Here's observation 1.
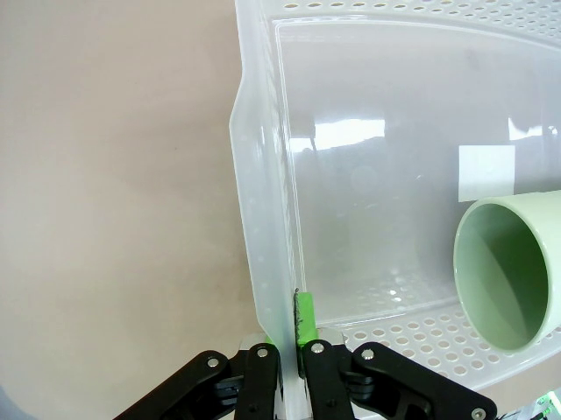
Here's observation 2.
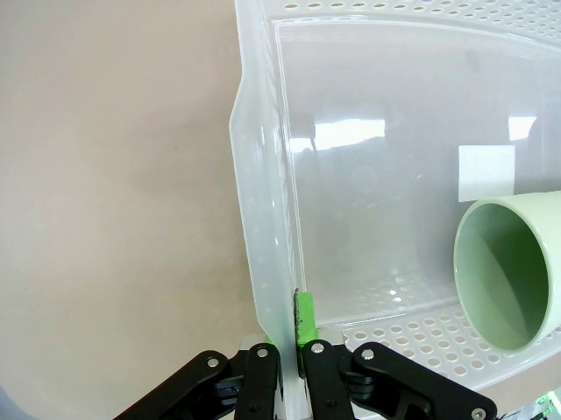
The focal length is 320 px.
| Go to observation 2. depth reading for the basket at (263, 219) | 4 inches |
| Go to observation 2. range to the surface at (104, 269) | 8 inches |
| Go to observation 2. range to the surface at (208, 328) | 9 inches |
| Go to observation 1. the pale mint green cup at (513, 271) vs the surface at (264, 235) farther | the pale mint green cup at (513, 271) |
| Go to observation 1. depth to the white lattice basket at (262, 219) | 4 inches |
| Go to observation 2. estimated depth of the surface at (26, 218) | 8 inches |
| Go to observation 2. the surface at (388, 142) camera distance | 7 inches |
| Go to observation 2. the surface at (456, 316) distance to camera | 8 inches |
